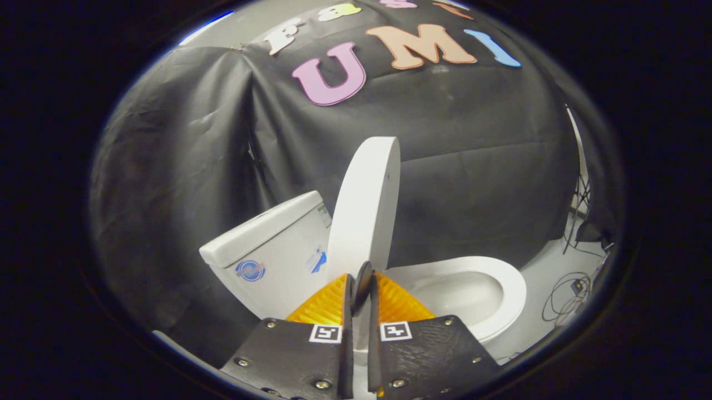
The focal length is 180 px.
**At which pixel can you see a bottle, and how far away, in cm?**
I don't see a bottle.

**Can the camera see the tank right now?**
yes

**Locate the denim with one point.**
No denim in view, so I can't say.

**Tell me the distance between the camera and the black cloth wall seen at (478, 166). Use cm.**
49.5 centimeters

